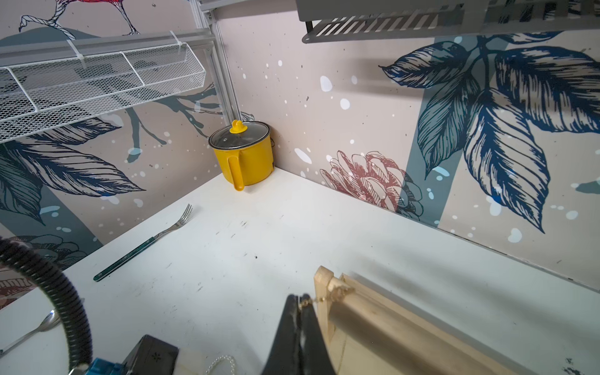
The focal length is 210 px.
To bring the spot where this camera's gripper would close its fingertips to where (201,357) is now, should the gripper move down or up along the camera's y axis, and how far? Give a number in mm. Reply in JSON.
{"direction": "down", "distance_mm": 180}

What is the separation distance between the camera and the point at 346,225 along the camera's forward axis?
1.525 ft

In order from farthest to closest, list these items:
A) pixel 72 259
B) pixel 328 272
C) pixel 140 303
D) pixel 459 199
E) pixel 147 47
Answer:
pixel 72 259, pixel 147 47, pixel 459 199, pixel 140 303, pixel 328 272

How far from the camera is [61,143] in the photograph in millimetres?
439

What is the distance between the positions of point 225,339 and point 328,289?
210mm

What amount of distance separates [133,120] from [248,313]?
509mm

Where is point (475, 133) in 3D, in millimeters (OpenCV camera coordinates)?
(297, -80, 351)

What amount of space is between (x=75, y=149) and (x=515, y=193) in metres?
0.86

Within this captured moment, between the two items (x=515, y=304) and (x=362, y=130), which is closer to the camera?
(x=515, y=304)

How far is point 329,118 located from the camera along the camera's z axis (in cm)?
51.1

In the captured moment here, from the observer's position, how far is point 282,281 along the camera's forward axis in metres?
0.38

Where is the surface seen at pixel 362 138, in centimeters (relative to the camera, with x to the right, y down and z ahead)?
(14.7, -10.0, 48.2)

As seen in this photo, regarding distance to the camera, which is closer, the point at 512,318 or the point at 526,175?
the point at 512,318

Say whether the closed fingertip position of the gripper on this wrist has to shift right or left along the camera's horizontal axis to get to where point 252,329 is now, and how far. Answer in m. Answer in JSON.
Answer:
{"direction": "left", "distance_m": 0.072}

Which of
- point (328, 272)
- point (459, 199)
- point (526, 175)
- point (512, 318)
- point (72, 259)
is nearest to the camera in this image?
point (328, 272)

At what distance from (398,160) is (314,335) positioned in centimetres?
44.8

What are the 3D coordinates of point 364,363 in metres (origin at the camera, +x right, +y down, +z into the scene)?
(0.087, 0.219, 0.277)

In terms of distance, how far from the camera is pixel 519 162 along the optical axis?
334mm

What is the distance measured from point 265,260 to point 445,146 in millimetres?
395

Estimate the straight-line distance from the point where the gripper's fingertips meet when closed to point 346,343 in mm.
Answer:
263

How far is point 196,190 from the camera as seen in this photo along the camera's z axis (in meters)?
0.62

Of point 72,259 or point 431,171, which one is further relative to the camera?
point 72,259

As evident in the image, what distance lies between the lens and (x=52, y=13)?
0.38 meters

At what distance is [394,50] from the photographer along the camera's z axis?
1.204 feet

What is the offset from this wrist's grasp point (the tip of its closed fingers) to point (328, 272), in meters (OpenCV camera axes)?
(0.031, 0.033, 0.123)

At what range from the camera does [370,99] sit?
0.43m

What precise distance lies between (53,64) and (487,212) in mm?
811
